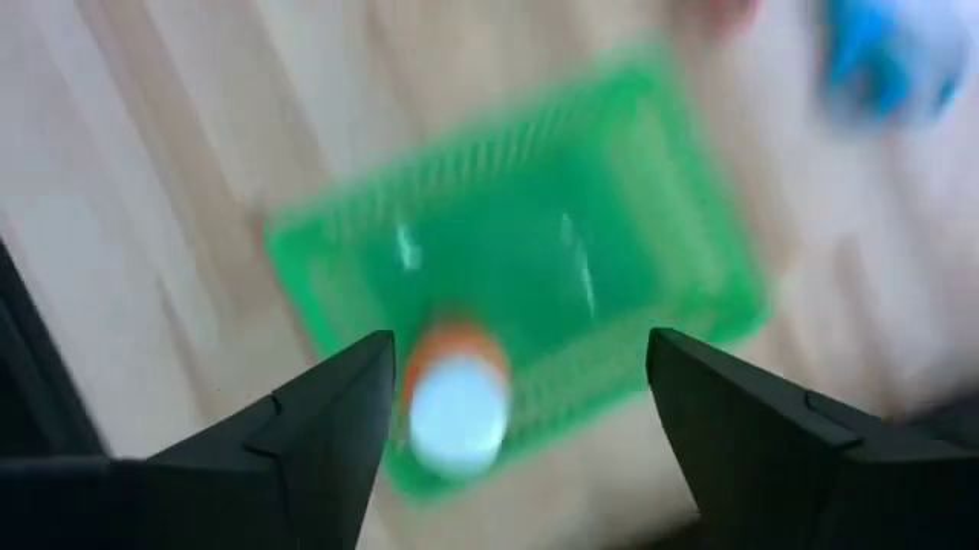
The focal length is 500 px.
From the end effector fingertips to the orange-capped bottle at x=456, y=401 it is 3.8 cm.
